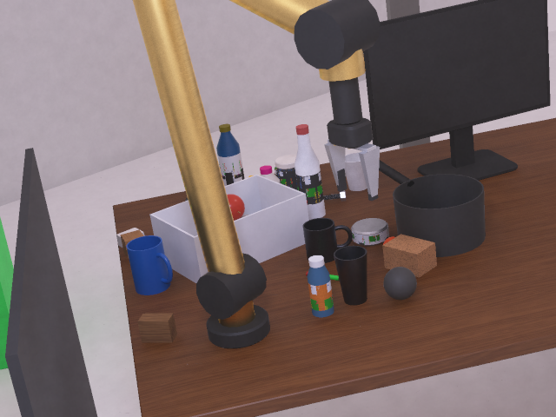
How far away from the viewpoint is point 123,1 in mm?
5566

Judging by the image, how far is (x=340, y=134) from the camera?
163.9cm

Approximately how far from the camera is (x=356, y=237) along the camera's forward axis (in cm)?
231.8

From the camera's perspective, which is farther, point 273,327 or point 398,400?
point 398,400

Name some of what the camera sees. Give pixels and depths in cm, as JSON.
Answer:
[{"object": "cup", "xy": [354, 173], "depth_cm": 259.8}, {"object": "block", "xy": [157, 327], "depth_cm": 201.9}]

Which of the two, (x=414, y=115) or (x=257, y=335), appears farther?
(x=414, y=115)

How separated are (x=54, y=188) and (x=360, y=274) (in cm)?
380.4

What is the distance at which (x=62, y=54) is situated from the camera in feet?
17.819

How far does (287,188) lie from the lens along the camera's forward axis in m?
2.383

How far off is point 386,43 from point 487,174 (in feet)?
1.418

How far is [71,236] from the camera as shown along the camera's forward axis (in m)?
4.916

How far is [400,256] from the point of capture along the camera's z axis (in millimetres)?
2156

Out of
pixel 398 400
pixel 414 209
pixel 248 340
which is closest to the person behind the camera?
pixel 248 340

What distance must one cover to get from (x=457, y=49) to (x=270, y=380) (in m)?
1.078

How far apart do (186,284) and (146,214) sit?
18.27 inches

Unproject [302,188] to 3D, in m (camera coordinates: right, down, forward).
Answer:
(0.060, -0.047, 2.469)

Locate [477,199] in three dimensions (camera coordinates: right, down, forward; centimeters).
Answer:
(42.8, -2.0, 219.5)

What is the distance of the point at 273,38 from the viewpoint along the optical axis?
20.355 feet
